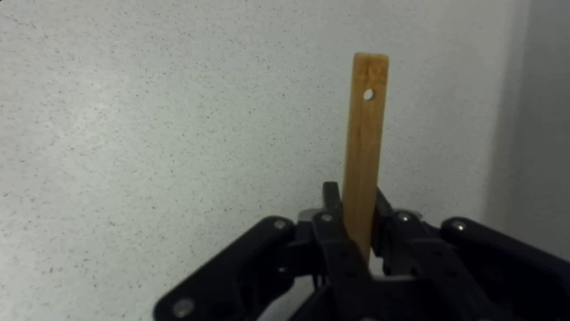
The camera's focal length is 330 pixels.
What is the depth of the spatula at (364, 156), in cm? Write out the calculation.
True size ≈ 1.4 cm
Edges: (345, 155), (379, 158)
Size in pixels = √((379 - 345)² + (158 - 155)²) = 34 px
Depth = focal length × true size / size in pixels = 330 × 1.4 / 34 = 13.6 cm
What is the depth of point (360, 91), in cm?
12.7
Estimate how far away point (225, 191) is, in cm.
30.8
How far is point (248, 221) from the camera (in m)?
0.31
